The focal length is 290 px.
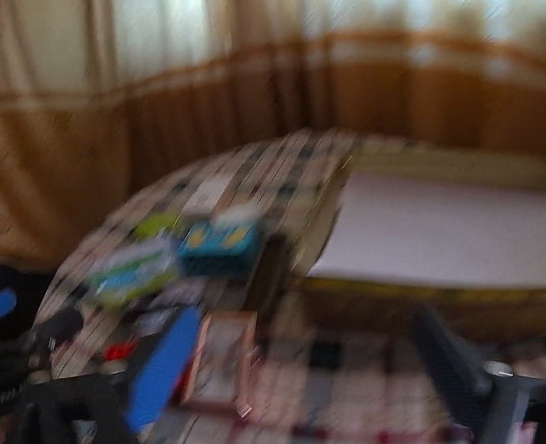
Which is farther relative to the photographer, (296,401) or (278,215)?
(278,215)

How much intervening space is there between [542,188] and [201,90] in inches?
33.91

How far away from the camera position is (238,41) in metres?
0.588

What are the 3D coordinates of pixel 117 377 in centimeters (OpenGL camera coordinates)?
(-4.8, -4.6, -7.1)

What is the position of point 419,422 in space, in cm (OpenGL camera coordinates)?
(7.6, -11.0, -11.7)

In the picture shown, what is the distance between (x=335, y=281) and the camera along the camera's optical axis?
6.18 inches

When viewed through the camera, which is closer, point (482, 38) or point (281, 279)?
point (281, 279)

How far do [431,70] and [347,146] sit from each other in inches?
8.10

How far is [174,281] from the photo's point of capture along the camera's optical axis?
0.736 ft

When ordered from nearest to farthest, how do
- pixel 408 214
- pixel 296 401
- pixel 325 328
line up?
pixel 296 401, pixel 325 328, pixel 408 214

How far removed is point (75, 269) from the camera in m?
0.282

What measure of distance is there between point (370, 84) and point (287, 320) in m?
0.492

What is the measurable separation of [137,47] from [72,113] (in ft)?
1.191

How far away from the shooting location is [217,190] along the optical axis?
346 millimetres

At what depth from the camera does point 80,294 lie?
0.813ft

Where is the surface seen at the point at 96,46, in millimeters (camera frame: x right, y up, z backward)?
(-765, 727, -901)

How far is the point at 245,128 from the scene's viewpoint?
74.4 cm

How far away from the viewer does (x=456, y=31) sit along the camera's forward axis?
1.191ft

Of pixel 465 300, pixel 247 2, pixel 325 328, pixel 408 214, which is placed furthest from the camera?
pixel 247 2

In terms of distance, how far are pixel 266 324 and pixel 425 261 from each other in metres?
0.134

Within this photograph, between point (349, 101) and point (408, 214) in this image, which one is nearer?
point (408, 214)

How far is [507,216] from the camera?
22.5 cm

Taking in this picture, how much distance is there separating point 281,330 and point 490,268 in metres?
0.171
